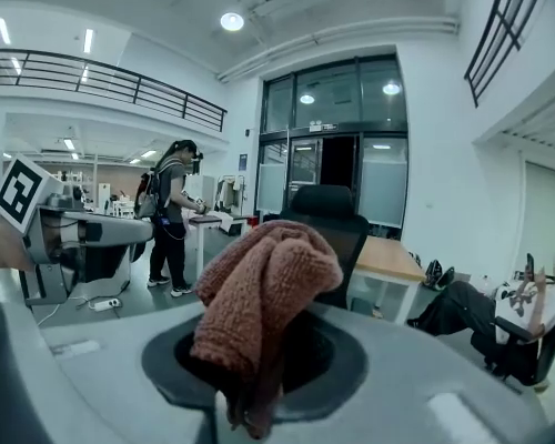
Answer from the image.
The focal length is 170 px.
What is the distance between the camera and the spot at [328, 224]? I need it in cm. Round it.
90 centimetres
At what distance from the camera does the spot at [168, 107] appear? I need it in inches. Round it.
115 inches
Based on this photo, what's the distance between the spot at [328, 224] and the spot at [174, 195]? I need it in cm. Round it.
128 centimetres
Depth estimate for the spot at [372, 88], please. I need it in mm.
2763 millimetres
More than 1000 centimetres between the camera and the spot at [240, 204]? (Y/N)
N
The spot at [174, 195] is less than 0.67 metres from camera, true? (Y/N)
N
